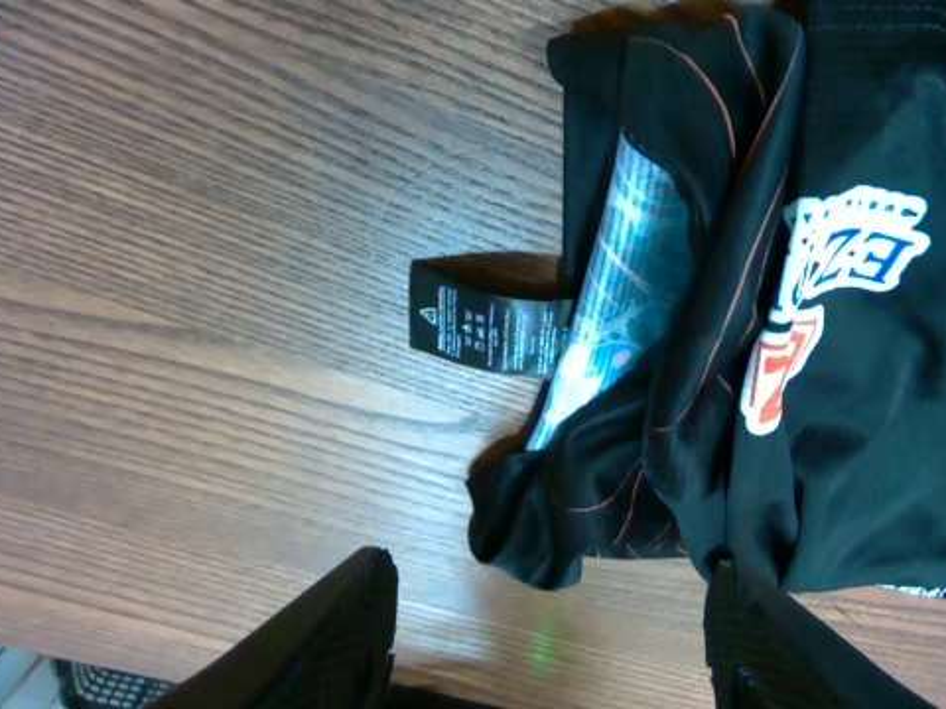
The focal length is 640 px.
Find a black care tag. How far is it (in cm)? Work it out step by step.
Position in the image: (499, 333)
Edge pixels: (411, 304), (563, 346)
Span in pixels = sqrt((563 - 411)^2 + (346 - 304)^2) = 158 px
Real span ≈ 4.4 cm
Distance = focal length * real span / span in pixels = 640 * 4.4 / 158 = 17.8 cm
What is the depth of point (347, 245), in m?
0.171
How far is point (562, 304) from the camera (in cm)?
16.9
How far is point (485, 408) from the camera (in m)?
0.205
